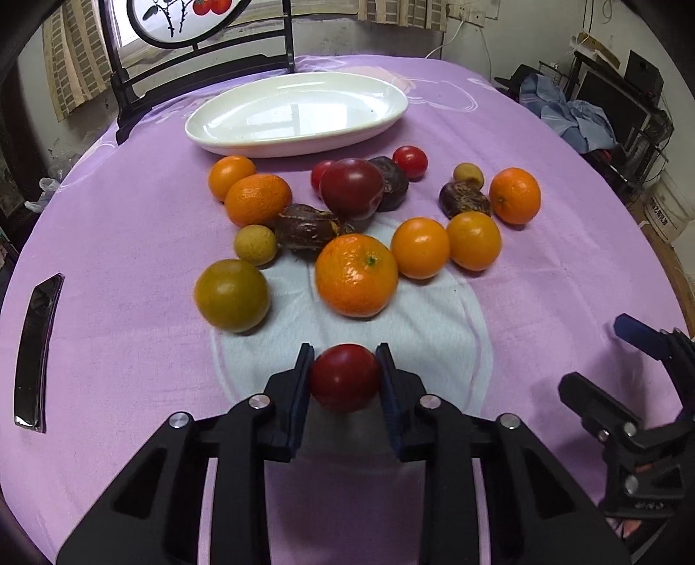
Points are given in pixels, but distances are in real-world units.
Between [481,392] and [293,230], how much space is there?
133 millimetres

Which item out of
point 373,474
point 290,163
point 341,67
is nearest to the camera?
point 373,474

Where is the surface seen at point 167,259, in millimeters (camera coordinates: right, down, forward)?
(-130, -20, 165)

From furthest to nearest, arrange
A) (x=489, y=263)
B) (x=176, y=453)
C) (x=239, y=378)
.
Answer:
(x=489, y=263) → (x=239, y=378) → (x=176, y=453)

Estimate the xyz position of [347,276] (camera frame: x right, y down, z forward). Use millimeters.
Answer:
(2, -5, 125)

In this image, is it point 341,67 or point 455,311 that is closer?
point 455,311

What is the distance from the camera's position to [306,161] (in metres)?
0.219

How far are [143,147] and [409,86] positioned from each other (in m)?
0.420

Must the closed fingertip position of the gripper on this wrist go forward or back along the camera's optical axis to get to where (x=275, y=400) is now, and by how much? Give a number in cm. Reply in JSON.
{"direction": "back", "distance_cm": 5.0}

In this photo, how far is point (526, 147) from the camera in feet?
0.843

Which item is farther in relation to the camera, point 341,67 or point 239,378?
point 341,67

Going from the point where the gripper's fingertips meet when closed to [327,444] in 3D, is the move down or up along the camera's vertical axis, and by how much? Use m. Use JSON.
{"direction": "down", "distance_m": 0.039}

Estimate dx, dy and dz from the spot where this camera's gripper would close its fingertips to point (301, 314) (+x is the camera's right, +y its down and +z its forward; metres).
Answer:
(-0.023, -0.020, 0.015)

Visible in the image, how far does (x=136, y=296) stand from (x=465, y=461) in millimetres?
207

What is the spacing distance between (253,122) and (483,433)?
348 millimetres

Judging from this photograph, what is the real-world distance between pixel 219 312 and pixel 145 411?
0.082 m

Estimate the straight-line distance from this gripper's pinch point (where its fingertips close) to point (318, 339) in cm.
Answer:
1.6

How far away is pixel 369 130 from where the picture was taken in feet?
0.644

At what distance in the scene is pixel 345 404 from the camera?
3.78 inches

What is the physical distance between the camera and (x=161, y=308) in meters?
0.145

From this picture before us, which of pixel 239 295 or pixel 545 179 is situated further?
pixel 545 179

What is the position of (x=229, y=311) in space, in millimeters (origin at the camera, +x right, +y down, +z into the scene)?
(-54, 12, 118)

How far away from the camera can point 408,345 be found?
0.447 ft

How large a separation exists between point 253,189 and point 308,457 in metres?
0.149

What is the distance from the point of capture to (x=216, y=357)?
0.131 m

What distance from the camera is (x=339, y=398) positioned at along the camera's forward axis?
0.095 meters

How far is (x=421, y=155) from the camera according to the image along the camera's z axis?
0.196 m
